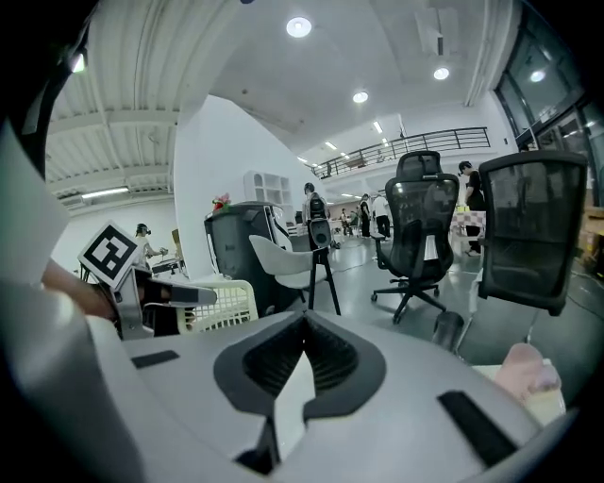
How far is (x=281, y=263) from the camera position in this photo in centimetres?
81.9

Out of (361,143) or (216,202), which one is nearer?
(216,202)

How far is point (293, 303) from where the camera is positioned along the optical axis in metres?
1.405

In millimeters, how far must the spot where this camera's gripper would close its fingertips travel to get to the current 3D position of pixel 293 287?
823

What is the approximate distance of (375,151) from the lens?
4.755 metres

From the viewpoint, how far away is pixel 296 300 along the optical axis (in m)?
1.445

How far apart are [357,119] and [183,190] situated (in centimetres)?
649.9

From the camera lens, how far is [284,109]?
442.4 centimetres

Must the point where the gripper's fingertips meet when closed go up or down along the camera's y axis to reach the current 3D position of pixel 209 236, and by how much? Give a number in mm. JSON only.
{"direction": "up", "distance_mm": 84}

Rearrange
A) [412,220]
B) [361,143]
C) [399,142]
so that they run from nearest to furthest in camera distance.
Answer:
[412,220] → [399,142] → [361,143]

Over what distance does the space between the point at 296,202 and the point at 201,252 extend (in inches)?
97.70

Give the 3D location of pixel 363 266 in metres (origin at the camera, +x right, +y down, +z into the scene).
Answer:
(0.930, 0.400, 2.163)

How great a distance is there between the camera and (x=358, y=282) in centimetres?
167.3

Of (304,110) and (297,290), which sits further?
(304,110)

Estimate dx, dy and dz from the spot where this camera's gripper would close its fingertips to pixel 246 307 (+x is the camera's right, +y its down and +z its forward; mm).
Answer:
(-93, 58, 113)

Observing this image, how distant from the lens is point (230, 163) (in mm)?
2163

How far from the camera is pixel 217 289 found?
0.678ft

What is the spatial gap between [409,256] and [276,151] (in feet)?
11.245

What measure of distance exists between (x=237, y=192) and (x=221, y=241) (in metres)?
1.405

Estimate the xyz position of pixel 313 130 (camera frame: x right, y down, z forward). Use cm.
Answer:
(36.6, -501.0, 545.7)

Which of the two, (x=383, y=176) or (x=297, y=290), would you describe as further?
(x=383, y=176)

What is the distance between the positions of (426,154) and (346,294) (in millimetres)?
1390

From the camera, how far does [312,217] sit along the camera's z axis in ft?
7.319

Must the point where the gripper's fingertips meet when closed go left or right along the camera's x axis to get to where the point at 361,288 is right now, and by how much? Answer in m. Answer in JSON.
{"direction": "right", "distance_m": 0.647}

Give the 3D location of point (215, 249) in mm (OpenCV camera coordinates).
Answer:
(-882, 78, 1257)

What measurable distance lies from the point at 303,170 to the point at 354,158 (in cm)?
296.8

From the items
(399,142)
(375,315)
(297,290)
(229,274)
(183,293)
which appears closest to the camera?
(183,293)
